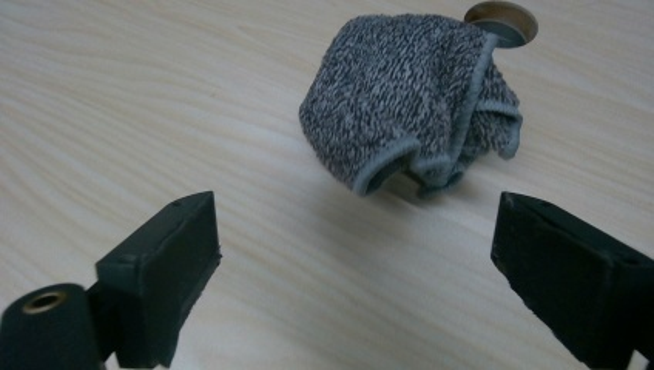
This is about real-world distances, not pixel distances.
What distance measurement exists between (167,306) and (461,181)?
0.529 feet

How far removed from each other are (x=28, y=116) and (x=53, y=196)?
7.5 cm

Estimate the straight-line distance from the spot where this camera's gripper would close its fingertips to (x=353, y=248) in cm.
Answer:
6.7

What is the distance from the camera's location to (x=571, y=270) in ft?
0.23

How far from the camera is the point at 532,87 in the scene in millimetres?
211

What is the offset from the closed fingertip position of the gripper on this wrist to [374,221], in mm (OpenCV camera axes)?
(16, 13, 67)

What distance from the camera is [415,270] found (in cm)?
16.6

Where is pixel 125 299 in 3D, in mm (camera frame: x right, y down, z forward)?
(-37, 21, 62)

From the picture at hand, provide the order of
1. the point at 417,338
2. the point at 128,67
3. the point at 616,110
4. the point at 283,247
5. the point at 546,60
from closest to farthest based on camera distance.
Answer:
the point at 417,338, the point at 283,247, the point at 616,110, the point at 546,60, the point at 128,67

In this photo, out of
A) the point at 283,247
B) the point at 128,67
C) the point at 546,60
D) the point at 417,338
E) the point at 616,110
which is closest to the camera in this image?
the point at 417,338

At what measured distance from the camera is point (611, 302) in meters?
0.06

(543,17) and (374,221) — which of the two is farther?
(543,17)

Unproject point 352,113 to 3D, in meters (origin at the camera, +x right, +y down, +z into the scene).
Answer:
(0.010, -0.028, 0.132)

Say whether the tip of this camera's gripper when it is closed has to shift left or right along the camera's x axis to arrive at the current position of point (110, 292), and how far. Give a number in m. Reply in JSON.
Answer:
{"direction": "left", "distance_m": 0.049}

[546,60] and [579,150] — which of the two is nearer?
[579,150]

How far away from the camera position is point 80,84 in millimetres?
240

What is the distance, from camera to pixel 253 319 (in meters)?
0.16

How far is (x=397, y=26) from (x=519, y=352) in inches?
6.04

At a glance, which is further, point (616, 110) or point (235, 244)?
point (616, 110)

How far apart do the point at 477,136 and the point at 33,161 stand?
0.26 metres

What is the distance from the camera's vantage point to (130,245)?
2.59 inches

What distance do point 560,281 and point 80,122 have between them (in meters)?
0.27

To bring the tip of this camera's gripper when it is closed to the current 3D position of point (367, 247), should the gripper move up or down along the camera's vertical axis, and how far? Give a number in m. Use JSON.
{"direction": "down", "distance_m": 0.026}

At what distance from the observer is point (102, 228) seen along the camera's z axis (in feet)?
0.62

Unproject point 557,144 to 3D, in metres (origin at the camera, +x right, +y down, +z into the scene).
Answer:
(0.133, -0.023, 0.192)

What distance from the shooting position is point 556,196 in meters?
0.18

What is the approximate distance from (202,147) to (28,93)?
14.8cm
